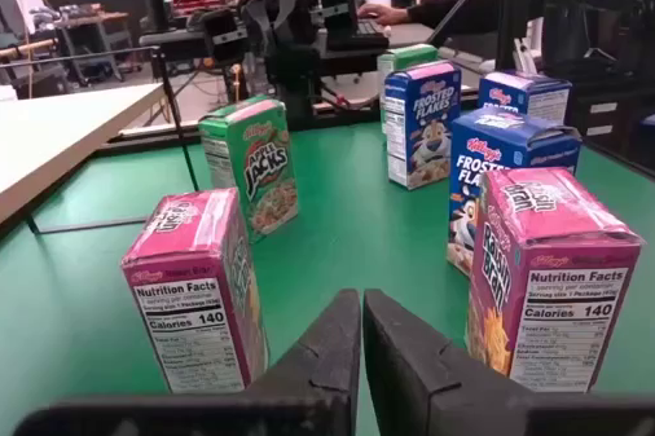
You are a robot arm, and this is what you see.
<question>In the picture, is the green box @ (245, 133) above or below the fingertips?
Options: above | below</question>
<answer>above</answer>
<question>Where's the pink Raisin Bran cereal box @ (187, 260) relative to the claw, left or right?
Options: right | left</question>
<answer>left</answer>
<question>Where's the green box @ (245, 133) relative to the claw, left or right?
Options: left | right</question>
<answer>left</answer>
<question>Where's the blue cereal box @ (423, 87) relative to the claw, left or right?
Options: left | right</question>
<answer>right</answer>
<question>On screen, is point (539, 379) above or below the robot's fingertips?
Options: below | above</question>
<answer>below</answer>
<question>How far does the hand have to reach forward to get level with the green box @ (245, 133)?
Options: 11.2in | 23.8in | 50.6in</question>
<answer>11.2in</answer>
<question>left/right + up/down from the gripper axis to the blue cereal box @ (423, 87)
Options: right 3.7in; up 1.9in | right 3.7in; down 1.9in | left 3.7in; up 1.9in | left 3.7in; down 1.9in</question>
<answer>right 3.7in; up 1.9in</answer>
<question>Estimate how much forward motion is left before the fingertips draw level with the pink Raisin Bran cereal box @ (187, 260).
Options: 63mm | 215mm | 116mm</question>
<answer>63mm</answer>
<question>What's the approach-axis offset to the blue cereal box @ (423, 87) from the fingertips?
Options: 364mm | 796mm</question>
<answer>364mm</answer>
